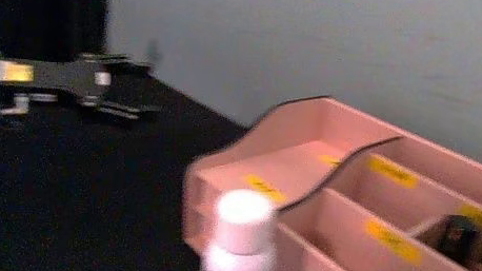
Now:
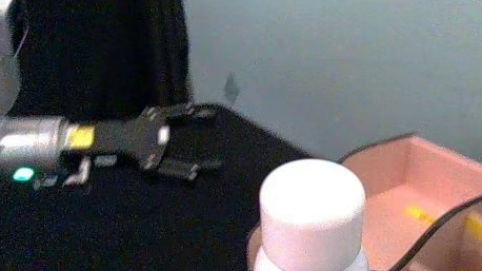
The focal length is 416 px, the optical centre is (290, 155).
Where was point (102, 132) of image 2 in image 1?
[41, 70]
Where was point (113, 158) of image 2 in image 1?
[52, 96]
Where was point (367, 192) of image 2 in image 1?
[289, 141]
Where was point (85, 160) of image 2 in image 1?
[22, 96]
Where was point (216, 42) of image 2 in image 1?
[139, 7]
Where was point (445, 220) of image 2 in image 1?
[352, 159]
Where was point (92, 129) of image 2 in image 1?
[30, 66]
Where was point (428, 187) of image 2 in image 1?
[339, 139]
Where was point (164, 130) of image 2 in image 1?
[103, 74]
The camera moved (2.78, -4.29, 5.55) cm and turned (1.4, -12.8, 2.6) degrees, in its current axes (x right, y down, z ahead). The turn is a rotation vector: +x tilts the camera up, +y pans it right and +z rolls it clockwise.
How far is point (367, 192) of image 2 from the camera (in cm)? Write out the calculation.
In image 1: (289, 141)
Lens distortion: small
Without the rotation = (289, 141) rotated by (-1.4, 12.8, -2.6) degrees = (383, 149)
Parallax in y = 149 - 192 = -43 px
Pixels from centre = 149 - 155 = -6 px
Depth = (focal length * move down - pixels from centre * move ahead) / parallax = (416 * (-4.29) - (-6) * 5.55) / (-43) = (-1784.64 - (-33.3)) / (-43) = -1751.34 / (-43) = 40.7 cm
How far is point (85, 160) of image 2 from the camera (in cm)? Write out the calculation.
In image 1: (22, 96)
Lens distortion: small
Without the rotation = (22, 96) rotated by (-1.4, 12.8, -2.6) degrees = (137, 121)
Parallax in x = 137 - 85 = 52 px
Pixels from centre = 137 - 290 = -153 px
Depth = (focal length * move right - pixels from centre * move ahead) / parallax = (416 * 2.78 - (-153) * 5.55) / 52 = (1156.48 - (-849.15)) / 52 = 2005.63 / 52 = 38.6 cm
